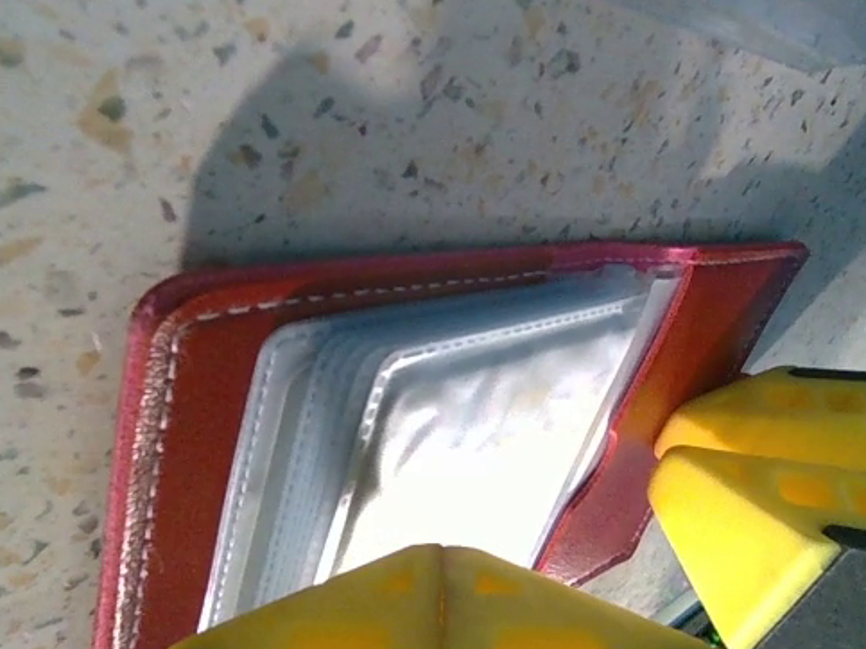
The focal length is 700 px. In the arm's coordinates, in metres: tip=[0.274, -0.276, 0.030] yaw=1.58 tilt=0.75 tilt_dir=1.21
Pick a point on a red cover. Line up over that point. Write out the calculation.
Red cover: pixel (203, 323)
Going straight down, the gripper lands at: (406, 545)
Gap right in the picture ≈ -0.016 m
Gap up in the picture ≈ 0.044 m
Picture right, in the arm's axes = (cos(yaw), sin(yaw)) = (cos(1.58), sin(1.58)) = (-0.009, 1.000)
Picture up, in the arm's axes = (-sin(yaw), cos(yaw)) = (-1.000, -0.009)
Move = gap right × picture right + gap up × picture up = -0.016 × (-0.009, 1.000) + 0.044 × (-1.000, -0.009) = (-0.044, -0.016) m
Goal = tip + move = (0.274, -0.276) + (-0.044, -0.016) = (0.230, -0.292) m
Distance to move = √((-0.044)² + (-0.016)²) = 0.047 m
Lined up before moving (within 0.02 m)? 0.047 ≥ 0.02, so no
